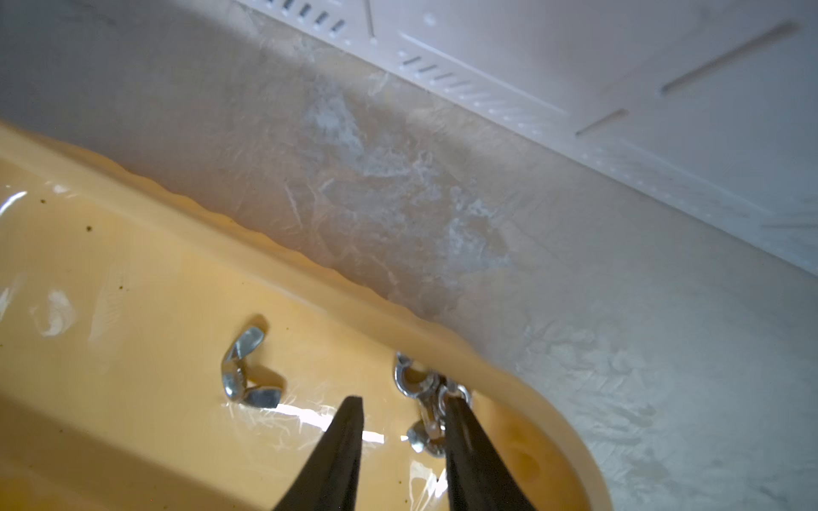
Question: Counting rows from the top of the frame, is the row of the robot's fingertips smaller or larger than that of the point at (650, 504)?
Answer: The row number is smaller for the robot's fingertips.

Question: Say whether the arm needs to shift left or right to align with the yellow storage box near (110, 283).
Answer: I'd say left.

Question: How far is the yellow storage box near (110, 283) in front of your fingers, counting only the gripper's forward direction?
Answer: 40 mm forward.

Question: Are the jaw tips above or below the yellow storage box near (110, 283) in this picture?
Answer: The jaw tips appear below the yellow storage box near (110, 283) in the picture.

